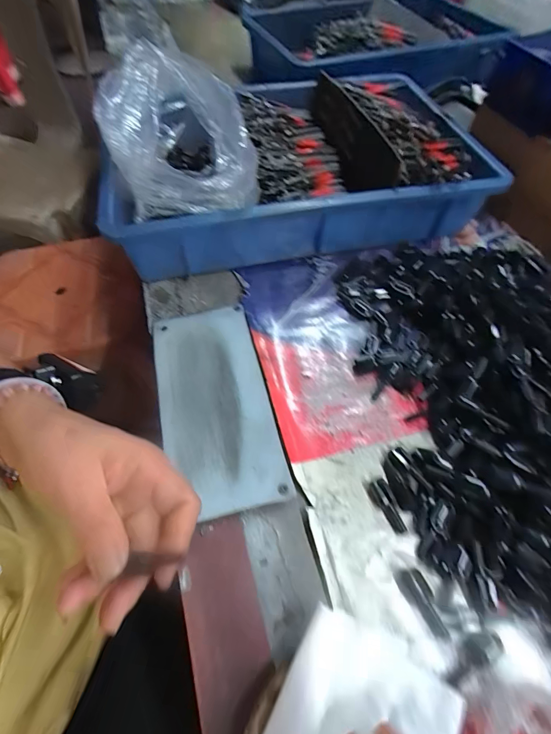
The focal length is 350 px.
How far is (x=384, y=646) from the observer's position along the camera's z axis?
0.671 feet

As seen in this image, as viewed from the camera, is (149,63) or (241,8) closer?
(149,63)

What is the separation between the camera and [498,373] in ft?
0.964

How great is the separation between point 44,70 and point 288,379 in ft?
3.987

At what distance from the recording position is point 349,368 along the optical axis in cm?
33.9

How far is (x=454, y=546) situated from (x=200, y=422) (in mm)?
215

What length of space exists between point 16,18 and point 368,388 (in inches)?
50.98

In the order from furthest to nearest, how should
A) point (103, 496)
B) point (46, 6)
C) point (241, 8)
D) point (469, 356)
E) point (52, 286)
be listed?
point (241, 8), point (46, 6), point (52, 286), point (469, 356), point (103, 496)

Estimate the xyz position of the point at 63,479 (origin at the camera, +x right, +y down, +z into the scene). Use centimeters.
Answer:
(-11.7, 6.2, 19.4)

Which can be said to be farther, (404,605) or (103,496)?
(404,605)

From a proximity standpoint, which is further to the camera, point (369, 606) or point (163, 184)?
point (163, 184)

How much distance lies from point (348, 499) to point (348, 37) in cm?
82.6

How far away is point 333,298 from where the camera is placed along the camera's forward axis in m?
0.387

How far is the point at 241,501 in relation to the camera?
0.873 feet

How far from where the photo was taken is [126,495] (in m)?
0.212

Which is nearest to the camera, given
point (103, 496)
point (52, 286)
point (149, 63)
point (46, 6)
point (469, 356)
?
point (103, 496)

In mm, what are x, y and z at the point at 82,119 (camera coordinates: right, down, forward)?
(-593, -761, 1075)

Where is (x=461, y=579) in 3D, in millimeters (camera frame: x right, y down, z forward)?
(129, 147, 243)

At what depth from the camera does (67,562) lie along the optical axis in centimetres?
28.2

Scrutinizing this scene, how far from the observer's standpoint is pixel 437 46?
1.987ft

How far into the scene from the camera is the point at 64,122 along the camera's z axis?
110.2cm

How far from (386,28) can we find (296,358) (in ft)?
2.435

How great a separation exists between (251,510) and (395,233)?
343mm
